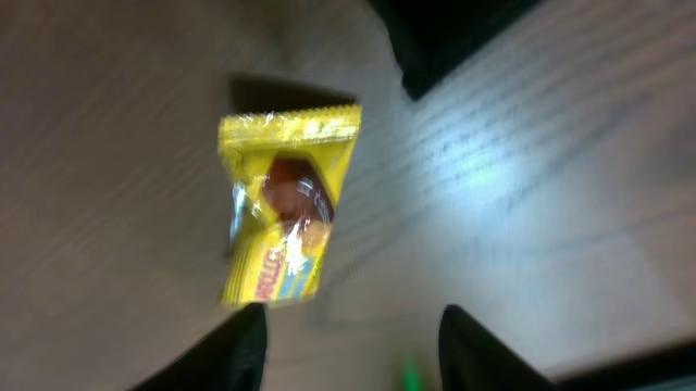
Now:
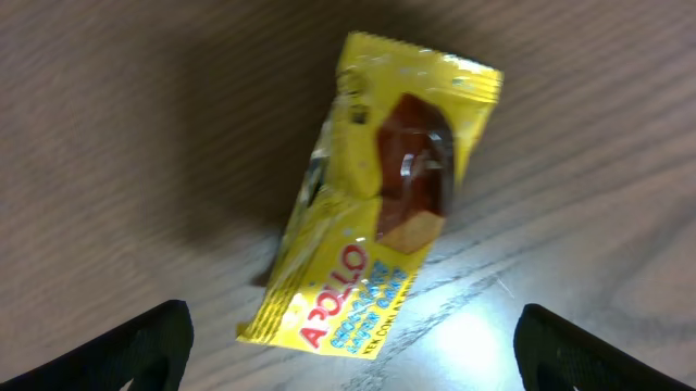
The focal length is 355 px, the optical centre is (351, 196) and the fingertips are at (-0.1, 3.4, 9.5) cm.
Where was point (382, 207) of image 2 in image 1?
[282, 227]
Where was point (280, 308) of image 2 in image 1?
[237, 285]
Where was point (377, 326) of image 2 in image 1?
[308, 280]
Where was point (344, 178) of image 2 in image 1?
[250, 218]
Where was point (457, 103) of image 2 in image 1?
[322, 148]
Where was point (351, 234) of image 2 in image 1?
[266, 245]
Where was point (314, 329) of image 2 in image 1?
[264, 291]
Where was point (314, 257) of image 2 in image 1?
[246, 261]
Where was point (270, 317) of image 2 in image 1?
[232, 289]
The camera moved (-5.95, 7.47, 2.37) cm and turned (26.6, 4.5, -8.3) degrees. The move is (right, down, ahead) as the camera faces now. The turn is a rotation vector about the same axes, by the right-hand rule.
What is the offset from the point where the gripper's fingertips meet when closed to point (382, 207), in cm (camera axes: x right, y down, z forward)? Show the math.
Same point in image 1: (282, 227)
Lens distortion: small
Without the rotation = (282, 227) rotated by (-26.6, -4.5, 8.3) degrees = (220, 401)
Disparity in y = 401 − 207 = 194 px
Pixels from centre = 401 − 196 = 205 px
Depth = (focal length × move down − pixels from centre × move ahead) ÷ disparity = (355 × 7.47 − 205 × 2.37) ÷ 194 = (2651.85 − 485.85) ÷ 194 = 2166 ÷ 194 = 11.2 cm
Right of the camera = (x − centre x) × depth ÷ focal length = (382 − 351) × 11.2 ÷ 355 = 1.0 cm
Down from the camera = (y − centre y) × depth ÷ focal length = (207 − 196) × 11.2 ÷ 355 = 0.3 cm
From the fingertips = (right, down, depth) − fingertips = (1.0, 0.3, 11.2) − (-0.1, 3.4, 9.5) = (1.1, -3.1, 1.7) cm
Would closing now pinch that exact spot? no
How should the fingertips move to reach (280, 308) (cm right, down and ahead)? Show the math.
Same point in image 1: (237, 285)
Lens distortion: small
Without the rotation = (237, 285) rotated by (-26.6, -4.5, 8.3) degrees = (139, 480)
Disparity in y = 480 − 308 = 172 px
Pixels from centre = 480 − 196 = 284 px
Depth = (focal length × move down − pixels from centre × move ahead) ÷ disparity = (355 × 7.47 − 284 × 2.37) ÷ 172 = (2651.85 − 673.08) ÷ 172 = 1978.77 ÷ 172 = 11.5 cm
Right of the camera = (x − centre x) × depth ÷ focal length = (280 − 351) × 11.5 ÷ 355 = -2.3 cm
Down from the camera = (y − centre y) × depth ÷ focal length = (308 − 196) × 11.5 ÷ 355 = 3.6 cm
From the fingertips = (right, down, depth) − fingertips = (-2.3, 3.6, 11.5) − (-0.1, 3.4, 9.5) = (-2.2, 0.2, 2.0) cm
Would closing now pinch that exact spot? no
